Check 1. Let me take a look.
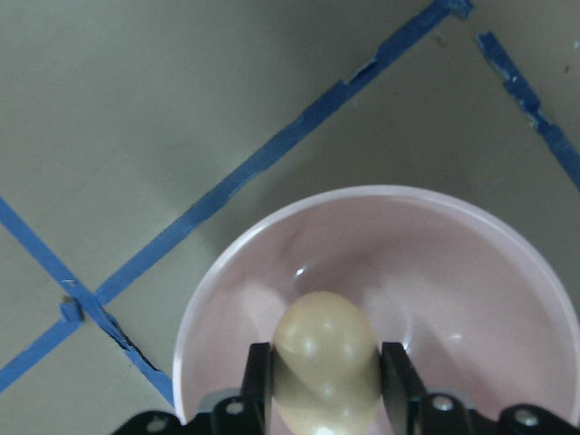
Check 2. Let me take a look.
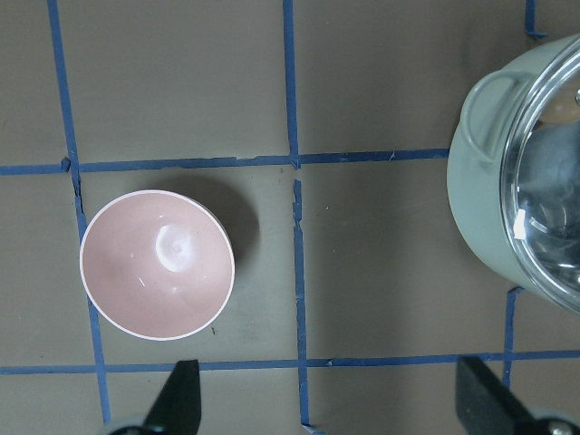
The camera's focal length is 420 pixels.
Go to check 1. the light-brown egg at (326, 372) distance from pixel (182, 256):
0.10 m
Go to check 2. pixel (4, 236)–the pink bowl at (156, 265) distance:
0.18 m
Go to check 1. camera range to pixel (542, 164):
0.21 m
